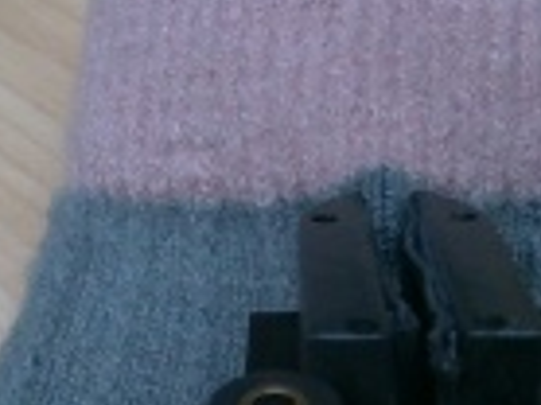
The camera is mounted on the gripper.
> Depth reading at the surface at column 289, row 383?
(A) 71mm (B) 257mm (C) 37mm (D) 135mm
(A) 71mm
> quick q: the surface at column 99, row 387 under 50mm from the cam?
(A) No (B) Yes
(A) No
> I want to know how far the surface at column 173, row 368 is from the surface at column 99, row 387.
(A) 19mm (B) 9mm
(B) 9mm
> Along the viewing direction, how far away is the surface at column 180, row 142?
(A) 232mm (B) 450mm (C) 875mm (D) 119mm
(D) 119mm
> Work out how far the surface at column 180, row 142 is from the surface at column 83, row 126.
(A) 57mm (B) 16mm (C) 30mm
(B) 16mm
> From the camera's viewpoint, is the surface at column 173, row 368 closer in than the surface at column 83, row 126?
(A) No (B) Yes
(B) Yes
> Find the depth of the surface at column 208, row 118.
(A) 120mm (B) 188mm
(A) 120mm
